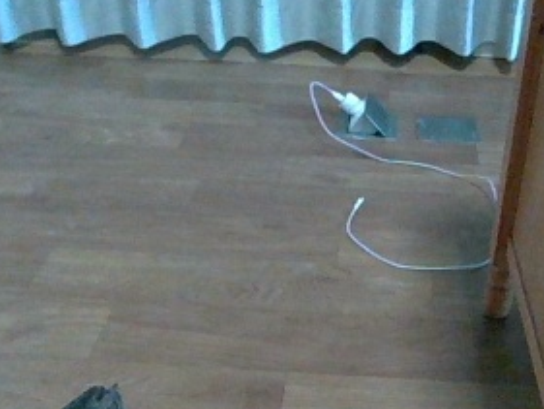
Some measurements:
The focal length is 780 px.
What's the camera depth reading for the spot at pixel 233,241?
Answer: 1.14 metres
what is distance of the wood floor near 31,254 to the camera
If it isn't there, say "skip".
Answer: 1.12 metres
